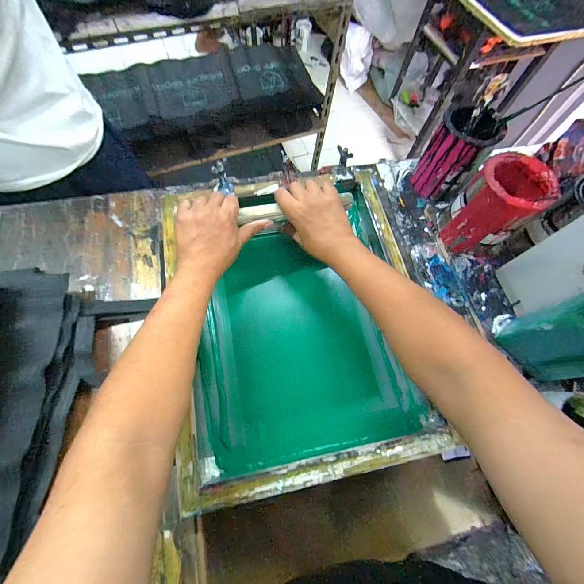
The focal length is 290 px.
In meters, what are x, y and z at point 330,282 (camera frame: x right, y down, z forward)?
(0.070, -0.017, 0.528)

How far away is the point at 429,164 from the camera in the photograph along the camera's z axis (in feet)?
1.85

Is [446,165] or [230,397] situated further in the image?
[446,165]

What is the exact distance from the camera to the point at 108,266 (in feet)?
1.73

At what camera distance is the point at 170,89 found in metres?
1.22

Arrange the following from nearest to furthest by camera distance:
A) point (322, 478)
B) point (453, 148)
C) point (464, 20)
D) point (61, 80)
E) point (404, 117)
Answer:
point (322, 478)
point (453, 148)
point (61, 80)
point (464, 20)
point (404, 117)

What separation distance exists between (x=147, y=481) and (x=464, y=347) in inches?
12.61

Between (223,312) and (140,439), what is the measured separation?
258 millimetres

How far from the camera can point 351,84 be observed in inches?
80.66

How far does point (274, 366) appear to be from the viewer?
480 mm

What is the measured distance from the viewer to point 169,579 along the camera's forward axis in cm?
36.2

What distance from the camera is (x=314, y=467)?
0.38 m

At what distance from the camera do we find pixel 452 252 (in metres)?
0.55

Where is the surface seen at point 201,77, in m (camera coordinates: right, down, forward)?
(-0.394, -0.938, 1.265)

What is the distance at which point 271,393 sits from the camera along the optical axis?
1.515 ft

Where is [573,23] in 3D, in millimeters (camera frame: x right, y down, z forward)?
(1125, -1075, 1156)

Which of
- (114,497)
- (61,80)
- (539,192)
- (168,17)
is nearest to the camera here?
(114,497)

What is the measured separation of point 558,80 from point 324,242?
1.91m

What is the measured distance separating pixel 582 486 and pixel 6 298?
2.154 feet

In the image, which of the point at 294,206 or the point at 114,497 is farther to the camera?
the point at 294,206

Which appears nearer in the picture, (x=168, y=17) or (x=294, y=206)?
(x=294, y=206)

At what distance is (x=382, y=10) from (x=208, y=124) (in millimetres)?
1394

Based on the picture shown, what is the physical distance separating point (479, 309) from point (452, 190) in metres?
0.24
